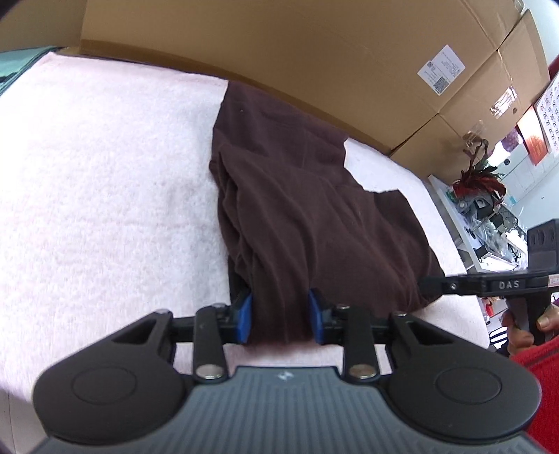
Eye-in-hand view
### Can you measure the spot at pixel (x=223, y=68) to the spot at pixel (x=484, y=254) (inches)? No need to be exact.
25 inches.

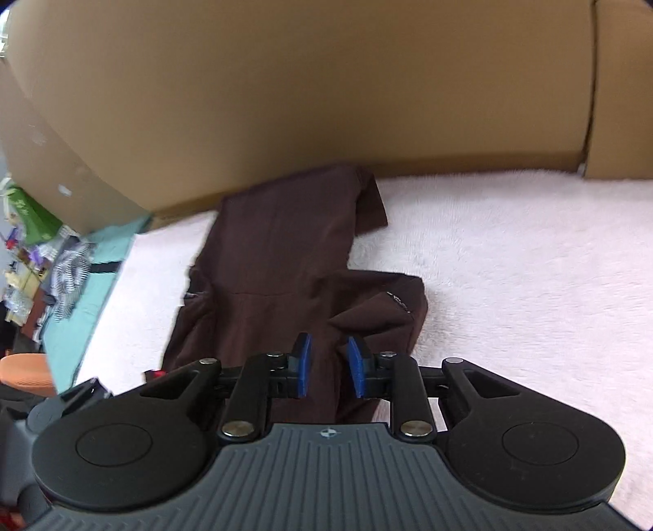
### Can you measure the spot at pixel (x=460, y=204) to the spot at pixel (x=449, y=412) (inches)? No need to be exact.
7 inches.

